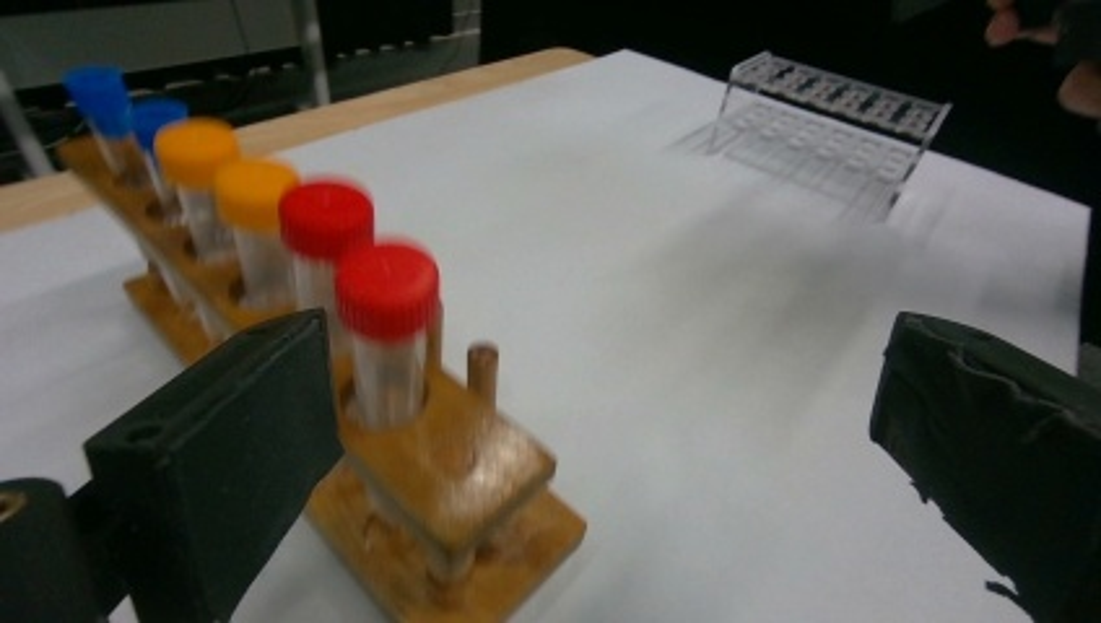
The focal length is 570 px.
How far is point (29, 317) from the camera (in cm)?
26.7
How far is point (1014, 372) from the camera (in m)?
0.07
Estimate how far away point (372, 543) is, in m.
0.19
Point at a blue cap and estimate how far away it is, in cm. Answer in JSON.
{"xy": [94, 84], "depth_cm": 18.7}
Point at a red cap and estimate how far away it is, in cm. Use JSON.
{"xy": [388, 273], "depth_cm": 11.9}
